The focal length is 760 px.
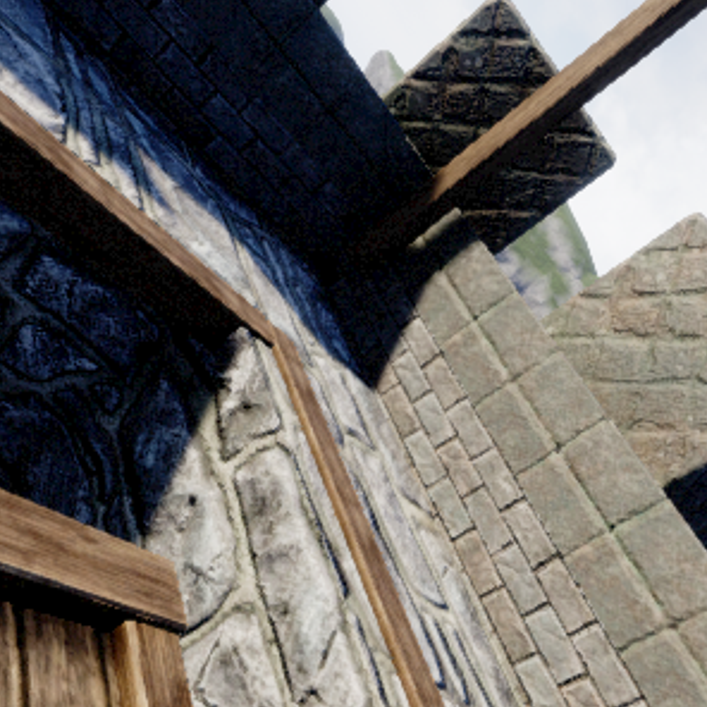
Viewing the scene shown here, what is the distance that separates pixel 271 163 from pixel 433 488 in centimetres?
229

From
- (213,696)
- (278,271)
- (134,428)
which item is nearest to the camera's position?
(213,696)

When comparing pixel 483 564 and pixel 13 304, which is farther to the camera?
pixel 483 564

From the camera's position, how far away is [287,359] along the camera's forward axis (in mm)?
3612

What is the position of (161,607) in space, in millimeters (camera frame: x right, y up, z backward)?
(-395, -522, -1472)

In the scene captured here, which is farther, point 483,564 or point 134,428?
point 483,564

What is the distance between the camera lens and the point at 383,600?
268cm

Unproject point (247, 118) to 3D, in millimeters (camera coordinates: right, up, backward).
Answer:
(-656, 1340, -4844)

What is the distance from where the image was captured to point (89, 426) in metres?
3.68

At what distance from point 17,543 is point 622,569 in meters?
3.00

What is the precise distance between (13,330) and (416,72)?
3524 millimetres

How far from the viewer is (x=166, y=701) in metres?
1.34

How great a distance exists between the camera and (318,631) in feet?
8.11

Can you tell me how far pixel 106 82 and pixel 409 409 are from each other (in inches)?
95.0

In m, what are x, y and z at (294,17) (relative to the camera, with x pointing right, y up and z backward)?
(-0.35, 1.76, -4.58)

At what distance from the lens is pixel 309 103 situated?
4.92 metres

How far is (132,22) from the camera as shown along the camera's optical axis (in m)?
4.30

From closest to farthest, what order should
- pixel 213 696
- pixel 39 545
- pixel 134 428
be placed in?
1. pixel 39 545
2. pixel 213 696
3. pixel 134 428

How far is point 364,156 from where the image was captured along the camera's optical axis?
5.28 meters

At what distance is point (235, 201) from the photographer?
4984 millimetres

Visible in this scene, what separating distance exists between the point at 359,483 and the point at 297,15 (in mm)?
2653

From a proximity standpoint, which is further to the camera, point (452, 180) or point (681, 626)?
point (452, 180)

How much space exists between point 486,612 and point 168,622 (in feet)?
8.64
